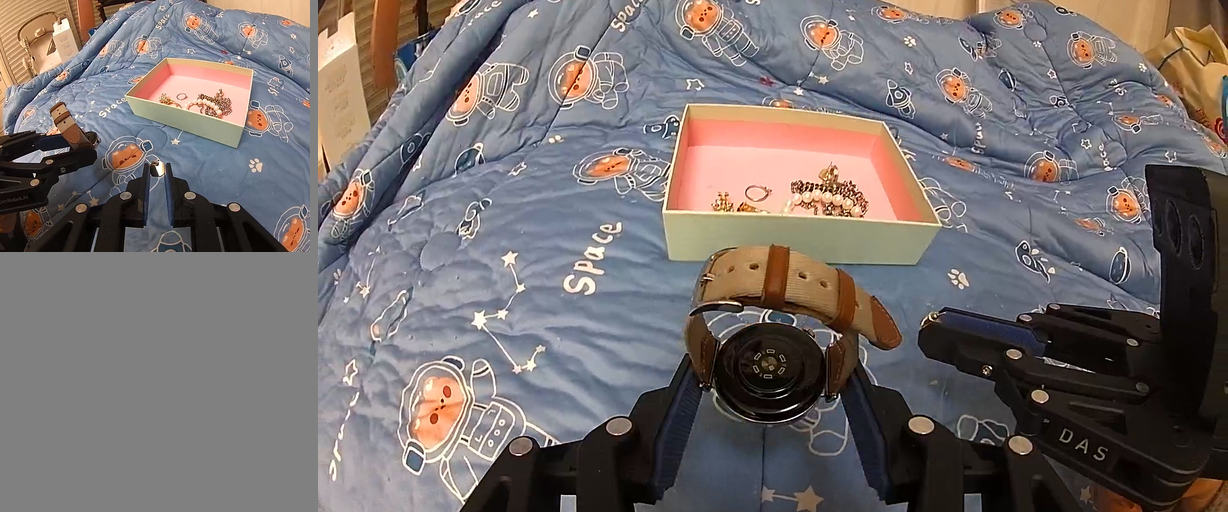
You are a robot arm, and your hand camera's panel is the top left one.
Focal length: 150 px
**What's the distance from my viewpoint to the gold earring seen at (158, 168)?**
The gold earring seen at (158, 168) sits about 12.1 cm away.

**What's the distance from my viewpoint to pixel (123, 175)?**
Pixel (123, 175) sits about 18.3 cm away.

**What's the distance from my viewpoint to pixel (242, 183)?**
Pixel (242, 183) sits about 14.0 cm away.

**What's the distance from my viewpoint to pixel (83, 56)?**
Pixel (83, 56) sits about 47.3 cm away.

